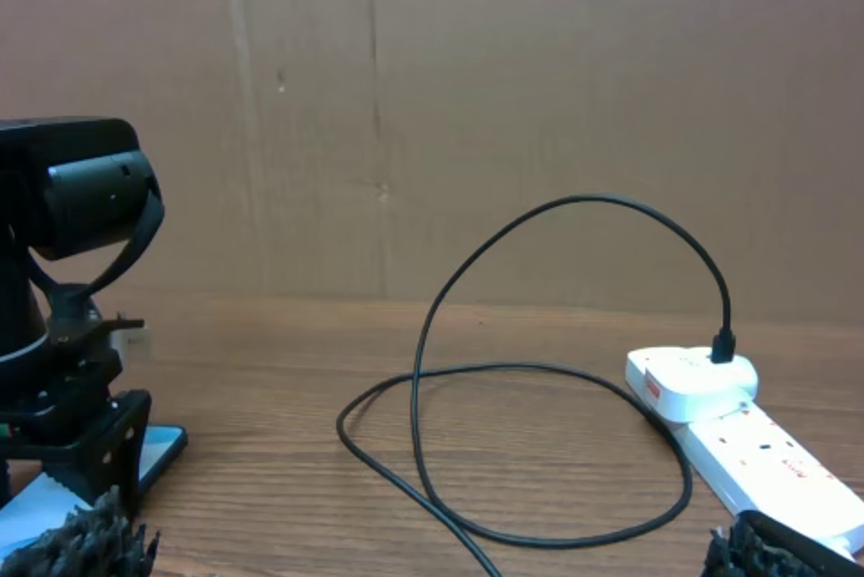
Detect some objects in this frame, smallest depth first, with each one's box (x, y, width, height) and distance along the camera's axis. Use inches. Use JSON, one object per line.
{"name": "white plug adapter", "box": [627, 347, 130, 76], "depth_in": 14.8}
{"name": "black cable connector", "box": [710, 329, 26, 35], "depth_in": 15.0}

